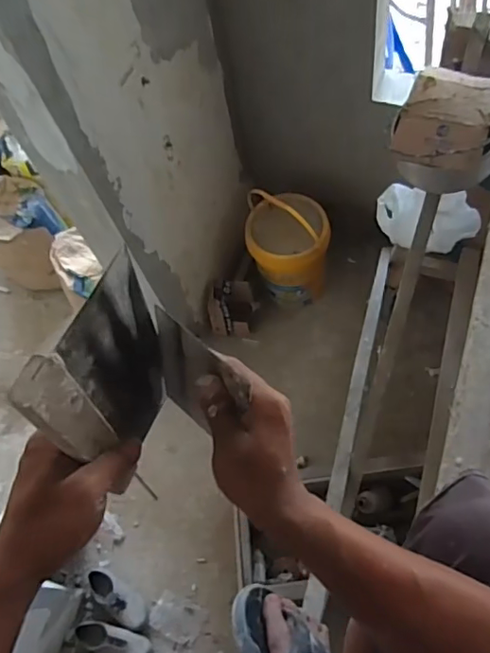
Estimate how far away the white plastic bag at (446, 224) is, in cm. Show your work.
Endpoints: (375, 211), (481, 225)
Physical size ≈ 23.9 cm
Apparent size = √((481 - 375)² + (225 - 211)²) = 107 px
Focal length ≈ 530 px
Depth = focal length · physical size / apparent size = 530 · 23.9 / 107 = 118.4 cm
